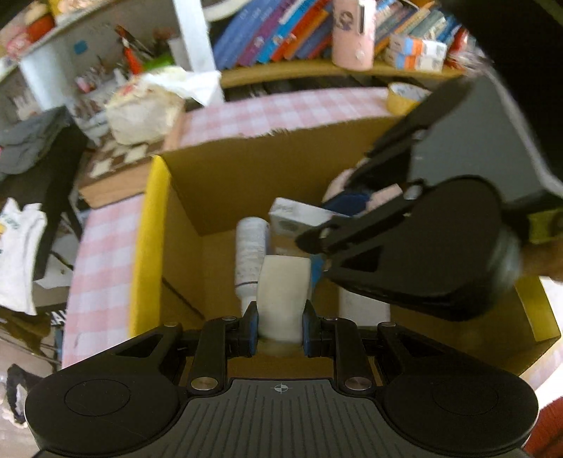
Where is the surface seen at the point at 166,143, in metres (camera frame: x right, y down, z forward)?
(-0.162, -0.138, 0.322)

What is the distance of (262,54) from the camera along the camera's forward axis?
0.448 m

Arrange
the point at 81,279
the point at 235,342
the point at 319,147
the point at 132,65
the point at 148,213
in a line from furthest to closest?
the point at 132,65 → the point at 81,279 → the point at 319,147 → the point at 148,213 → the point at 235,342

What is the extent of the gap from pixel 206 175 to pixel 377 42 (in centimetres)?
53.4

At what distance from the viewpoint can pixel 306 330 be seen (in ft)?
0.349

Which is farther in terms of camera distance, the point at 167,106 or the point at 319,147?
the point at 167,106

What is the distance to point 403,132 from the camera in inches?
4.74

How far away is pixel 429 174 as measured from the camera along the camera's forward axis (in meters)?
0.085

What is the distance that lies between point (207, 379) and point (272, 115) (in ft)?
1.412

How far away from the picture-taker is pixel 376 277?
0.083 meters

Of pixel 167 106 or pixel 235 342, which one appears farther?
pixel 167 106

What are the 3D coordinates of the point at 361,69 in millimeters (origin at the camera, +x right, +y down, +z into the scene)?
(161, -351, 431)

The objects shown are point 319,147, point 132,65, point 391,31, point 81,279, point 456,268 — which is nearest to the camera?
point 456,268

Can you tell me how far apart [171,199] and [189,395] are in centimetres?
17.5

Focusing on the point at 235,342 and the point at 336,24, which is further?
the point at 336,24

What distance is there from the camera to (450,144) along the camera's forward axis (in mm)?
82

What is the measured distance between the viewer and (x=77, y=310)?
0.239 m

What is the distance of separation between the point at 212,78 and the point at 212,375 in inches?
14.49

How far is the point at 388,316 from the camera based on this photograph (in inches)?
7.47

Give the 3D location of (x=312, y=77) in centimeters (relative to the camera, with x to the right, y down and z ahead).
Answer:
(7.1, -39.7, 53.9)

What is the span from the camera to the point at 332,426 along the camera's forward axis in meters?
0.046

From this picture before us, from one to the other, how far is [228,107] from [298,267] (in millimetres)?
413

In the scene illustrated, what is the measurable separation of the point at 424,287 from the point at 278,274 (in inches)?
3.44
